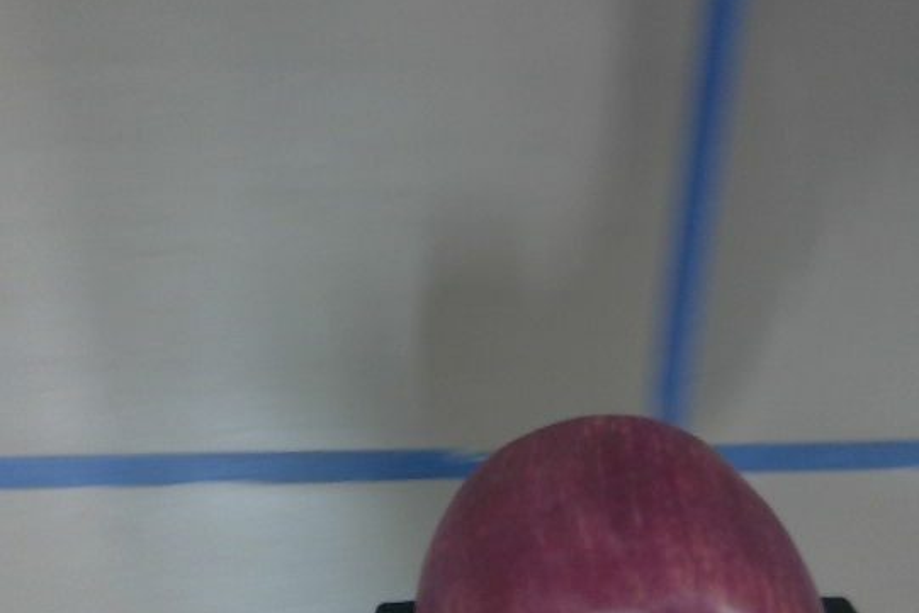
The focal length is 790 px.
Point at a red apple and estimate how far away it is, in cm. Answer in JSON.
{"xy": [617, 600], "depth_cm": 11.3}
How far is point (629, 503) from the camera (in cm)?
12.4
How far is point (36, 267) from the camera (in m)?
0.208
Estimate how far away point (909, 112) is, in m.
0.225
